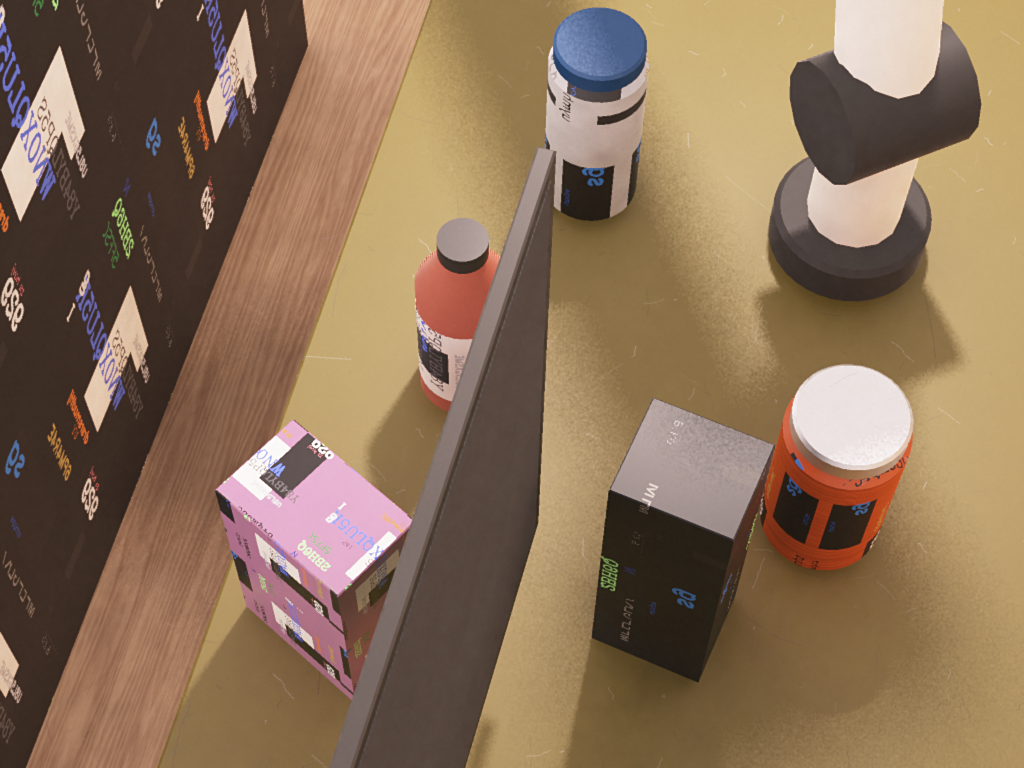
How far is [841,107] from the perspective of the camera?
1130 millimetres

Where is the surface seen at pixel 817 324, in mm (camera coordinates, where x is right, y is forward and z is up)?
(198, 1268, 39)

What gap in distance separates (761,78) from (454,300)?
356 mm

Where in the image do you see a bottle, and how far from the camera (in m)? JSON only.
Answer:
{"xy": [451, 304], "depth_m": 1.133}

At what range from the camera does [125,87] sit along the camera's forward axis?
1843mm

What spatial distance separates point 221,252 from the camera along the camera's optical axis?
2289mm

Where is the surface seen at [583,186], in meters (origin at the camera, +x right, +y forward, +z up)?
(0.046, 1.267, 0.128)

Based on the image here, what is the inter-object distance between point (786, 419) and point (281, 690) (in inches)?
13.06

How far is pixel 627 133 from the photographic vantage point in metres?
1.228

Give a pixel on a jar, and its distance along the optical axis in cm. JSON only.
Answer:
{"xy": [596, 111], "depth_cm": 119.8}

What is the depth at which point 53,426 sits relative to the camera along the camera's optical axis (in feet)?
6.083

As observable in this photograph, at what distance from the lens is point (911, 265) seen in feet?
4.142

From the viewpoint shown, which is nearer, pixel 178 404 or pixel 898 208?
pixel 898 208

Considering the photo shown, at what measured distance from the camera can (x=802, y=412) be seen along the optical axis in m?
1.083

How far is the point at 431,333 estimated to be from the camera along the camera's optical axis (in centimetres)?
116.1

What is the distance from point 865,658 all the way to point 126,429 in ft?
3.672

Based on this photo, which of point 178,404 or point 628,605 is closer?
point 628,605

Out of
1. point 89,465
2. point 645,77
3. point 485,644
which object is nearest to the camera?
point 485,644

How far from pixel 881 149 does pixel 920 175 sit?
0.641 feet
